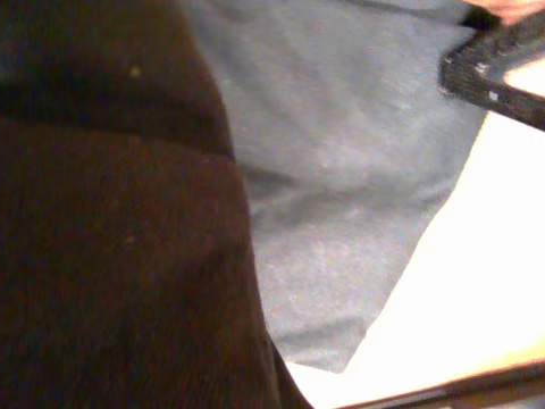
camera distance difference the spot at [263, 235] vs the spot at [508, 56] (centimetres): 5
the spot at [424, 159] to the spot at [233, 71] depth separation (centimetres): 4
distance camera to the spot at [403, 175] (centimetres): 20
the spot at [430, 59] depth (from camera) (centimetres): 18
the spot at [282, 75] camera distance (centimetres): 17
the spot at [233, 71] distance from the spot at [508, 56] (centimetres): 11
